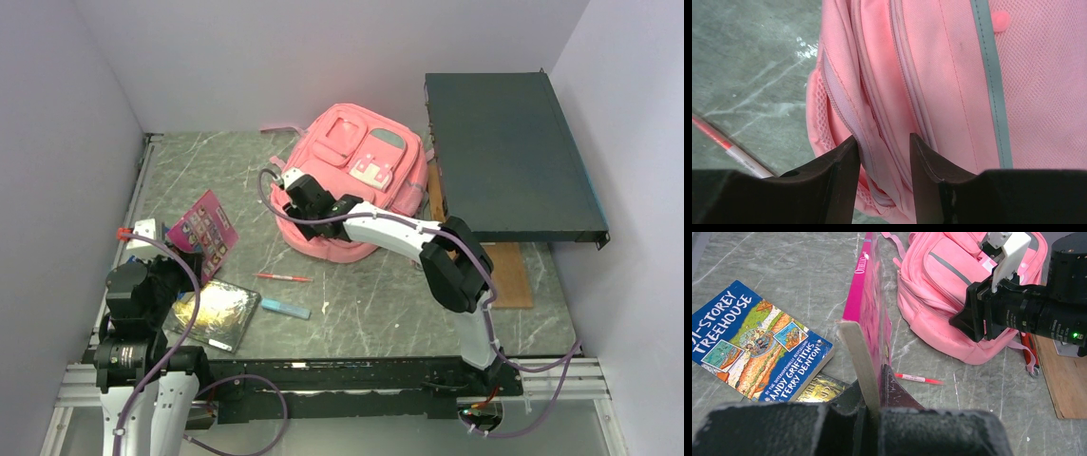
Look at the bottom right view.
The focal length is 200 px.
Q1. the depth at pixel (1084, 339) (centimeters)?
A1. Estimated at 21.8 cm.

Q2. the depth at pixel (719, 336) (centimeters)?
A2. Estimated at 29.5 cm.

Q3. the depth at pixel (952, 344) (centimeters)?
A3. Estimated at 39.2 cm.

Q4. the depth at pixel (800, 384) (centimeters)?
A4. Estimated at 29.3 cm.

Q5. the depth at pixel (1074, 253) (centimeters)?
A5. Estimated at 18.3 cm.

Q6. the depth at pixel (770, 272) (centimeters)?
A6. Estimated at 39.0 cm.

